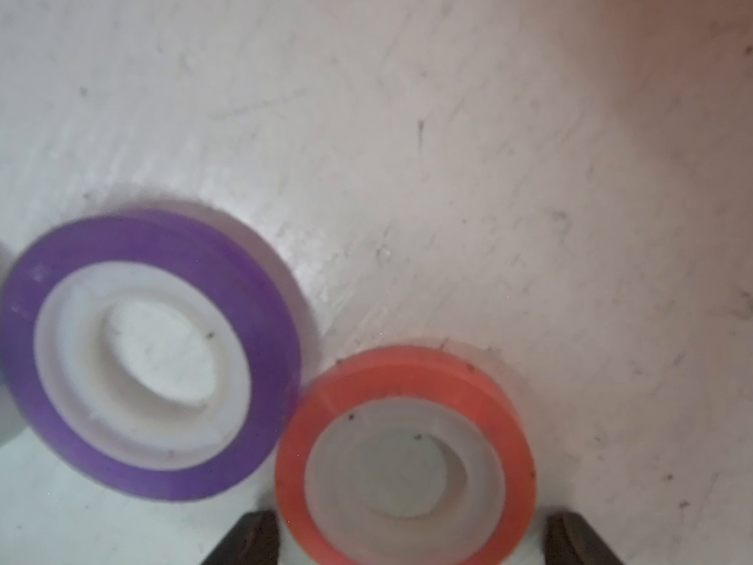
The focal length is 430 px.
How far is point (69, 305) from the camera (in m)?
0.081
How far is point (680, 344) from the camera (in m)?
0.084
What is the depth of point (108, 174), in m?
0.077
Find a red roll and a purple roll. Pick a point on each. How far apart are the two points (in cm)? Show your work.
Red roll: at (404, 470), depth ≈ 9.5 cm
Purple roll: at (145, 356), depth ≈ 8.8 cm
Gap across the image ≈ 5.8 cm
Depth gap = 9.5 - 8.8 = 0.7 cm
Total distance = √(gap across the image² + depth gap²) = √(5.8² + 0.7²) = 5.8 cm
